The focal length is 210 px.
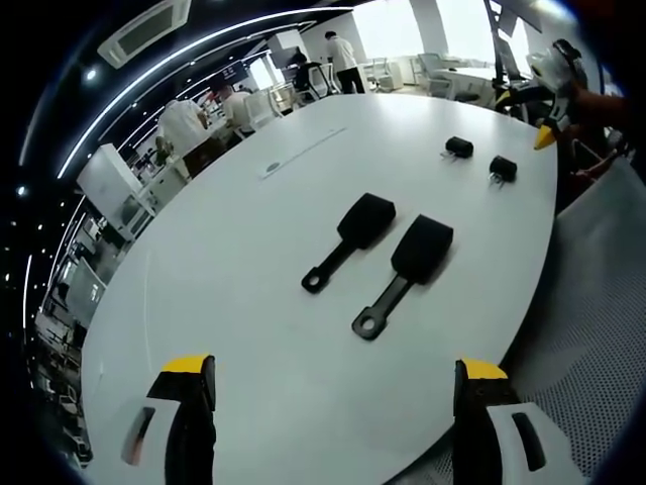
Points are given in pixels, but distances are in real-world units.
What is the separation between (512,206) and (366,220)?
24.1 cm

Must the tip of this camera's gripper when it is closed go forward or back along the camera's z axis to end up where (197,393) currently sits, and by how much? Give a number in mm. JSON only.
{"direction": "back", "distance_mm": 56}

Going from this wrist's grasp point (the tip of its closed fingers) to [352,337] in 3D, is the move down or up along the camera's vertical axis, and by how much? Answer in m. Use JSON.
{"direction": "down", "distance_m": 0.027}

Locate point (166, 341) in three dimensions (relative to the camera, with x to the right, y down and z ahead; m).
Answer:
(-0.319, 0.156, 0.290)

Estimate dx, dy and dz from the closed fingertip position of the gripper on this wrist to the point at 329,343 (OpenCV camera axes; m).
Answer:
(-0.009, 0.034, 0.106)

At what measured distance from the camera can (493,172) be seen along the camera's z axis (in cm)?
28.1

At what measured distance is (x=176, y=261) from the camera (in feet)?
1.394

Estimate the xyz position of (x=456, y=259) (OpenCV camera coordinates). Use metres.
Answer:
(0.149, 0.001, 0.231)

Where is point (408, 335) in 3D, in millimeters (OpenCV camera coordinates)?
(76, 80, 201)

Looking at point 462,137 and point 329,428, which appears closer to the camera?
point 329,428

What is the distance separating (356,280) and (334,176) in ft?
0.788

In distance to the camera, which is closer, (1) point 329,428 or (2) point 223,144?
(1) point 329,428

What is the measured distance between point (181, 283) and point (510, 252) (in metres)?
0.577

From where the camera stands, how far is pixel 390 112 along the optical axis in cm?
56.4

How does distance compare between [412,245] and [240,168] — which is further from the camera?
[240,168]

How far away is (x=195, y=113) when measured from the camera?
5.817 feet

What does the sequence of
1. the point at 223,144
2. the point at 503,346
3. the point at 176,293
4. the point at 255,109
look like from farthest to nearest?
the point at 223,144
the point at 255,109
the point at 176,293
the point at 503,346

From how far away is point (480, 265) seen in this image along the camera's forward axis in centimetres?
21.6

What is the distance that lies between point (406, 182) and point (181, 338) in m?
0.474

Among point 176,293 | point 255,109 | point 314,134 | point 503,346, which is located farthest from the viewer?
point 255,109

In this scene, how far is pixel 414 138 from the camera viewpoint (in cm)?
41.9

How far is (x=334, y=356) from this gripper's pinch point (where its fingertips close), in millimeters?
106

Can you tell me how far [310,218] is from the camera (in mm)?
347

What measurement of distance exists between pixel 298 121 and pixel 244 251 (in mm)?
685

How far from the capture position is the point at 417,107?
552mm

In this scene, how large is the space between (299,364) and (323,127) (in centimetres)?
67.0

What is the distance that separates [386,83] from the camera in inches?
121.45
